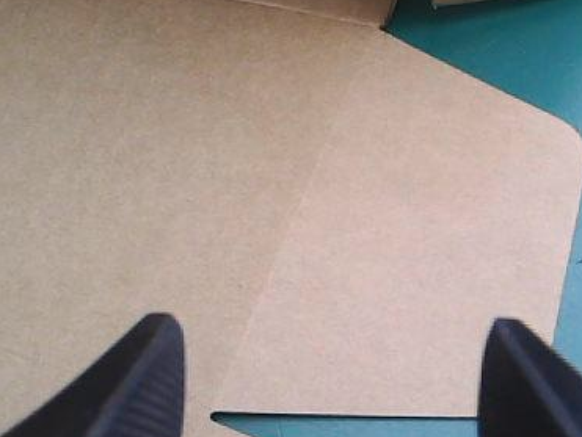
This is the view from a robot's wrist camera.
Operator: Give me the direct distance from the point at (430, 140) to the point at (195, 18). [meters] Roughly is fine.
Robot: 0.12 meters
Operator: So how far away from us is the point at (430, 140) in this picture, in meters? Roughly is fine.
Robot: 0.31 meters
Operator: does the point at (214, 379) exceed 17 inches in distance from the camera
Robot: No
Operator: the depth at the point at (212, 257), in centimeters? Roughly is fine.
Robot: 29 centimeters
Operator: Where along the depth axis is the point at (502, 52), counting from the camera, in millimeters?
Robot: 327 millimeters
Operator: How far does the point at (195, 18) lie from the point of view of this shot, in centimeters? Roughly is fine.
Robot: 35 centimeters
